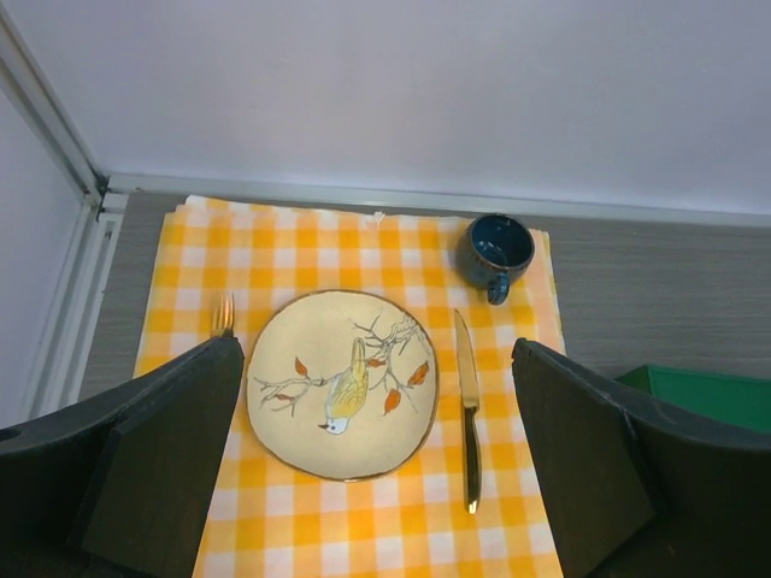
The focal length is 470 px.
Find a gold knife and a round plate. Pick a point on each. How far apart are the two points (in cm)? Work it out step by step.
Gold knife: pixel (466, 372), depth ≈ 52.0 cm
Round plate: pixel (341, 390), depth ≈ 48.5 cm
Difference across the image ≈ 13.5 cm
Depth difference = 52.0 - 48.5 = 3.5 cm
Total distance = √(difference across the image² + depth difference²) = √(13.5² + 3.5²) = 13.9 cm
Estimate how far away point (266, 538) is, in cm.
42.3
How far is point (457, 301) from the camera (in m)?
0.56
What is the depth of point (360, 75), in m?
0.47
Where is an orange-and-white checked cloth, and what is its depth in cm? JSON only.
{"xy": [282, 523], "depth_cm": 43.1}
